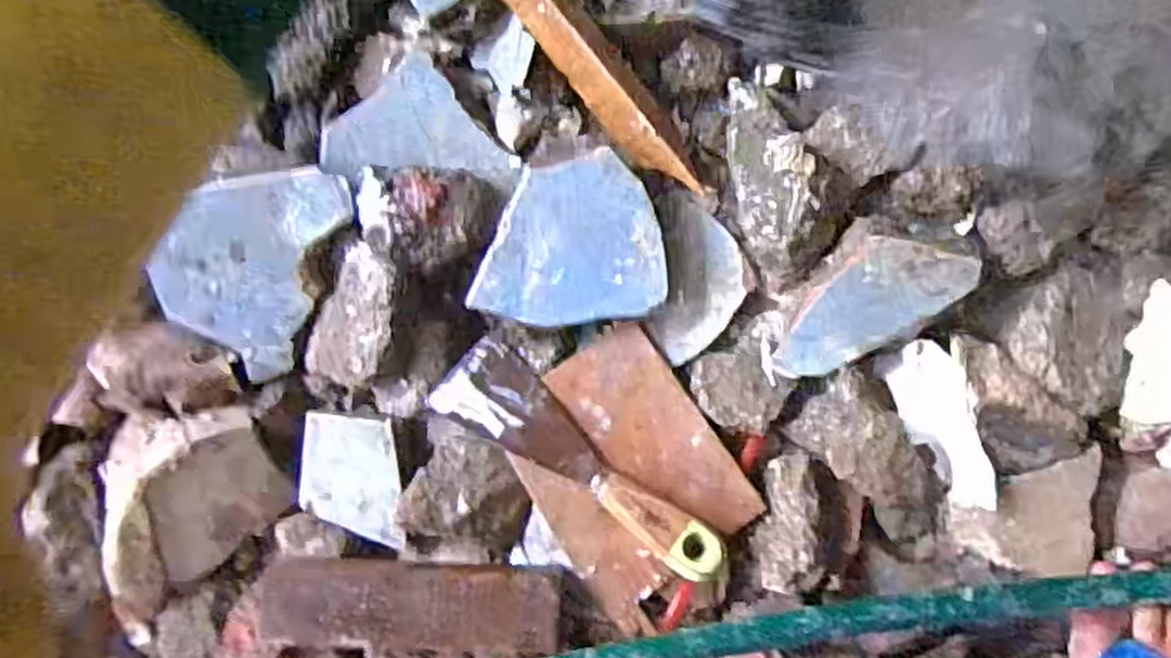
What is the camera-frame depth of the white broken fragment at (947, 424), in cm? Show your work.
Edges: (916, 339), (985, 511)
Physical size across the view ≈ 11.4 cm
Size in the image = √((985 - 916)² + (511 - 339)²) = 185 px
Focal length ≈ 840 px
Depth = focal length × physical size / size in the image = 840 × 11.4 / 185 = 51.8 cm
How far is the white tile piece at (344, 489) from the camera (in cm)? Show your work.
Edges: (359, 416), (360, 537)
Physical size across the view ≈ 7.6 cm
Size in the image = √((360 - 359)² + (537 - 416)²) = 121 px
Depth = focal length × physical size / size in the image = 840 × 7.6 / 121 = 52.8 cm
